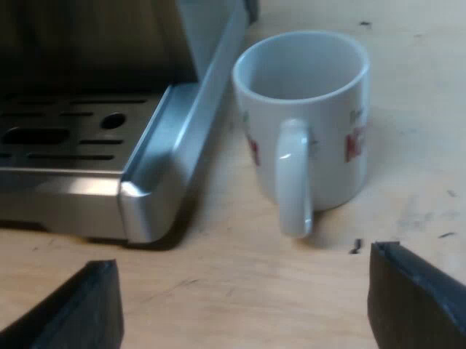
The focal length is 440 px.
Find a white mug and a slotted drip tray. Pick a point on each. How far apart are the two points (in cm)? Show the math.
White mug: at (301, 81), depth: about 31.6 cm
Slotted drip tray: at (83, 132), depth: about 32.2 cm
Difference across the image: about 16.1 cm
Depth difference = 32.2 - 31.6 = 0.6 cm
Total distance = sqrt(difference across the image^2 + depth difference^2) = sqrt(16.1^2 + 0.6^2) = 16.1 cm
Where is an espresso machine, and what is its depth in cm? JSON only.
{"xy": [112, 85], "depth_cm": 36.4}
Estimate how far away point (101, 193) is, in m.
0.28
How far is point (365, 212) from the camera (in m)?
0.30
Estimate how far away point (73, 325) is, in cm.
8.3
